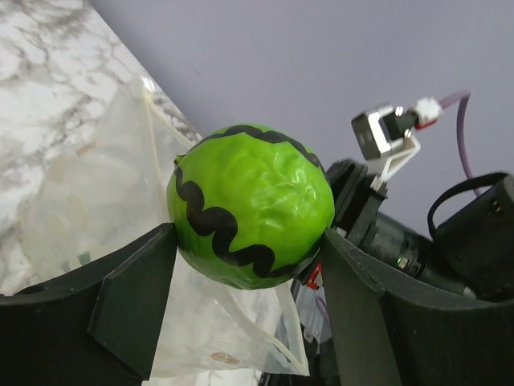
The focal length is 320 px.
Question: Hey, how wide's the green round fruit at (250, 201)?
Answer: 6.7 cm

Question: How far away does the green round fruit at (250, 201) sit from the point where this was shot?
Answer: 11.9 cm

